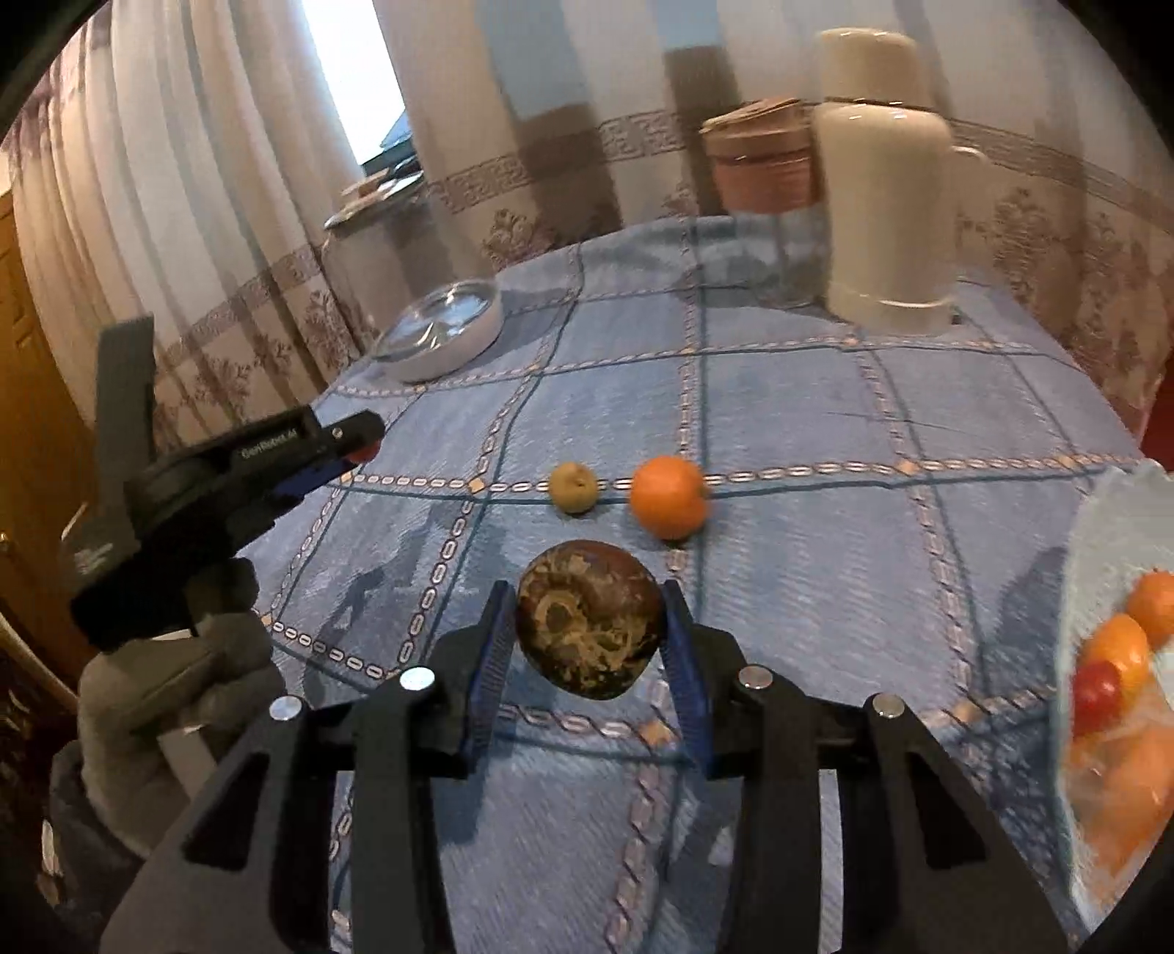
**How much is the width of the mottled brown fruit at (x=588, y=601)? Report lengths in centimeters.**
4.0 centimeters

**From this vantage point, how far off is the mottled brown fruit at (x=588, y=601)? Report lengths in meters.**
0.109 meters

